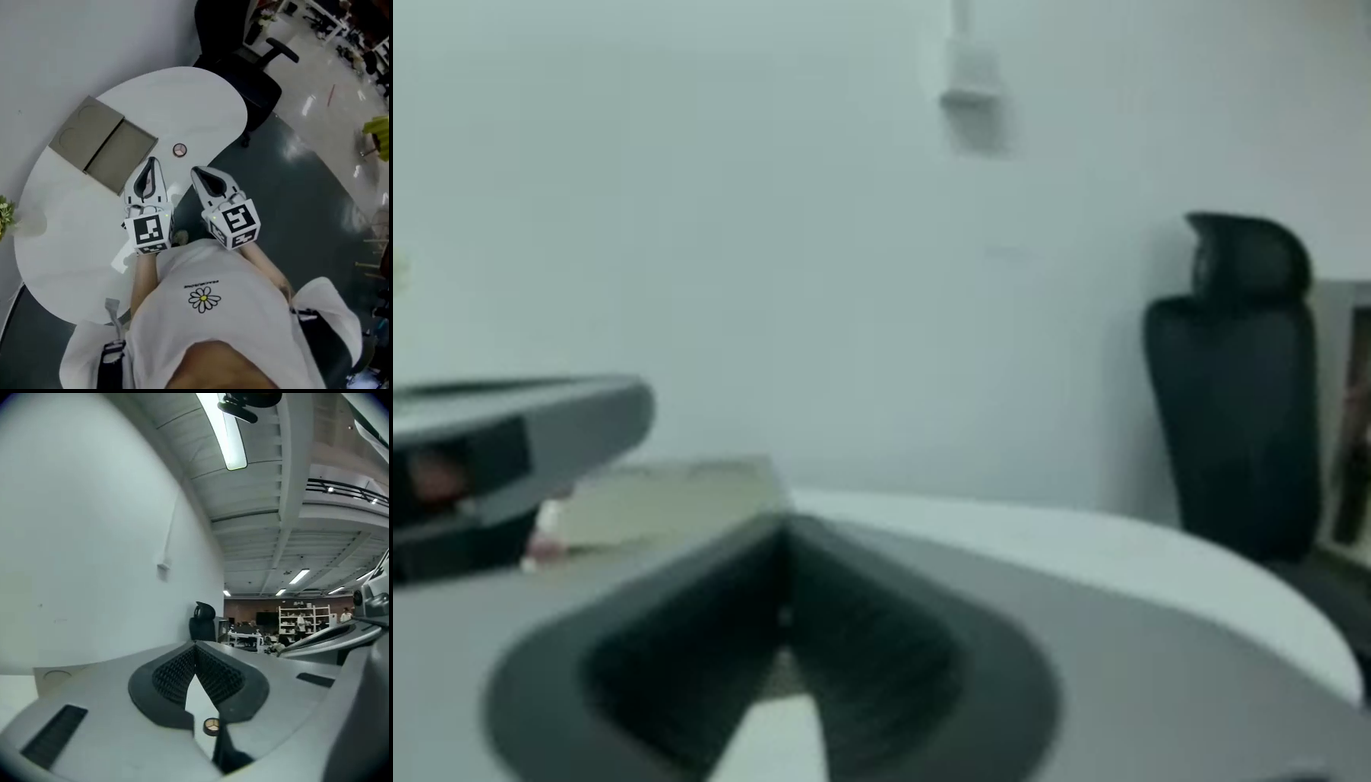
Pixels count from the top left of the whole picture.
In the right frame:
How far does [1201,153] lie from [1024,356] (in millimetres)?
584

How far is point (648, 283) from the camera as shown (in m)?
0.545

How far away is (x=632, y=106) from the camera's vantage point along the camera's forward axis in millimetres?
477

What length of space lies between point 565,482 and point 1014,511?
0.575 m

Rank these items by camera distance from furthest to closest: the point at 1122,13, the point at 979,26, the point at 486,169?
the point at 1122,13 → the point at 979,26 → the point at 486,169

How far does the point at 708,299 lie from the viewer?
1.892ft

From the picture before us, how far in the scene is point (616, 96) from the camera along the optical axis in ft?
1.531

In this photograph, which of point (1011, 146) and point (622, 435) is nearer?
point (622, 435)

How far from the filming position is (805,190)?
1.917 feet

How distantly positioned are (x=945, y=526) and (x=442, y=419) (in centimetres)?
54.0

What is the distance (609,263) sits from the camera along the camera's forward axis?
0.523 meters

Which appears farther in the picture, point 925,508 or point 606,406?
point 925,508

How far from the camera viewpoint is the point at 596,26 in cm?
43.0

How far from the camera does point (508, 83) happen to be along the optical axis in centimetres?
41.0

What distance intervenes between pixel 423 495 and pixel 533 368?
0.549 metres

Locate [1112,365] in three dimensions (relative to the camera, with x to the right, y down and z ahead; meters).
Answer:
(0.405, -0.033, 0.828)

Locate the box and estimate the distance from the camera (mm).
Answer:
(663, 505), 463 mm

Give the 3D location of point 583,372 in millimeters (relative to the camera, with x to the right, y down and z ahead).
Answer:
(-383, -11, 545)
